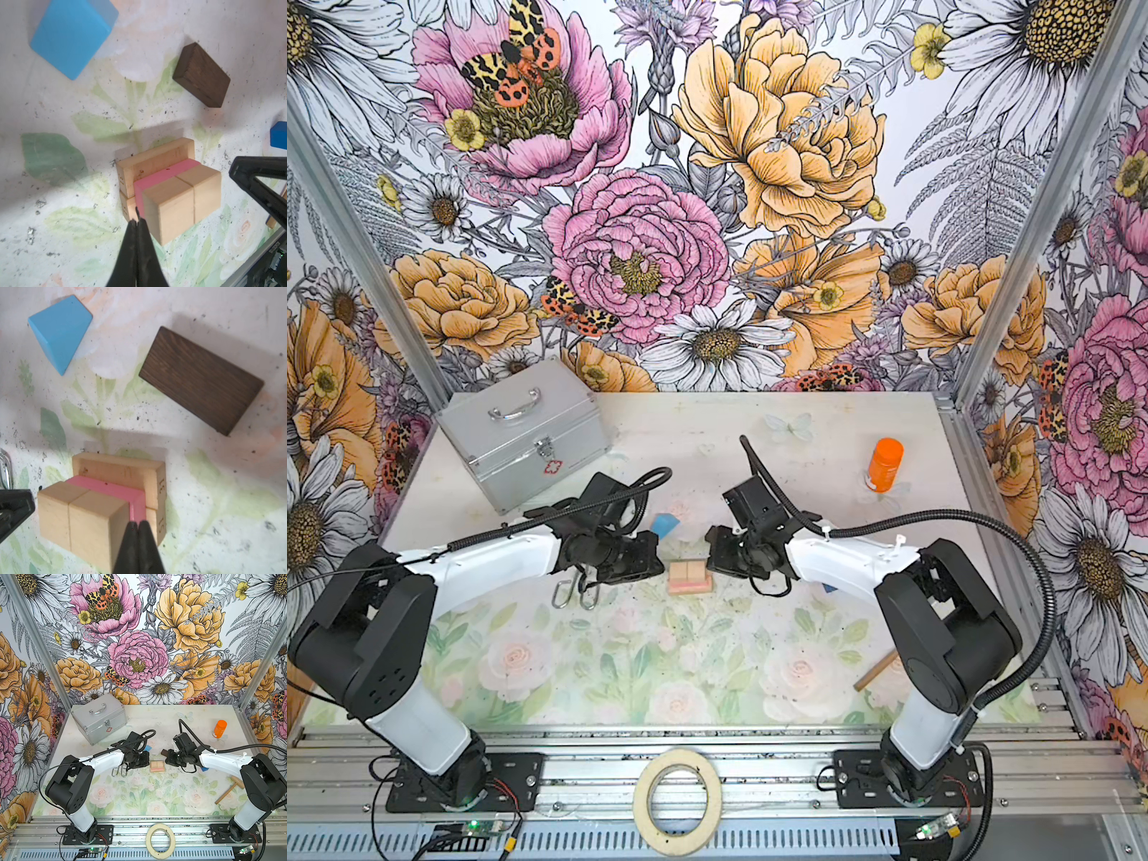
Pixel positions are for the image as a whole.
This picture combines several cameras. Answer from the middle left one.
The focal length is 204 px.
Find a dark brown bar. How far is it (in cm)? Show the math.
Pixel: (200, 379)
Edges: (147, 355), (246, 409)
Size in the image = √((246 − 147)² + (409 − 355)²) = 113 px
True size ≈ 5.9 cm
Distance = focal length × true size / size in the image = 204 × 5.9 / 113 = 10.7 cm
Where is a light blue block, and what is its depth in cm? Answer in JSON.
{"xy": [61, 330], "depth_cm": 14.6}
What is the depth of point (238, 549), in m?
0.119
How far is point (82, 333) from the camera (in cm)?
15.6
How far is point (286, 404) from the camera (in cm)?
10.0
